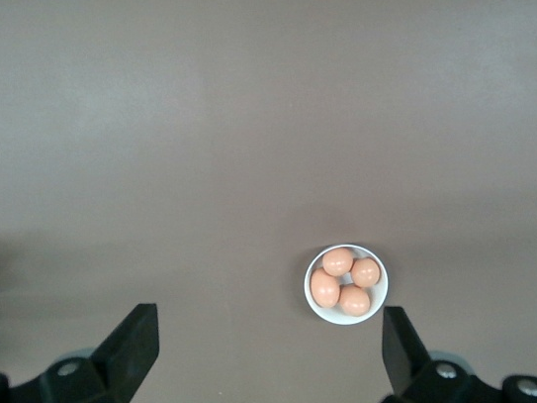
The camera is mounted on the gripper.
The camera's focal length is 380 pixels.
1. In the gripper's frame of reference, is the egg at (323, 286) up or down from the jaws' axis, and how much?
You'd move 5.6 inches down.
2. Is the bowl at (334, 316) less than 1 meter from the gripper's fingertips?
Yes.
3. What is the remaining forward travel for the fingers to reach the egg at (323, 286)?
About 14.3 inches, forward only.
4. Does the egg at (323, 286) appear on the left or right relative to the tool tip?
That's right.
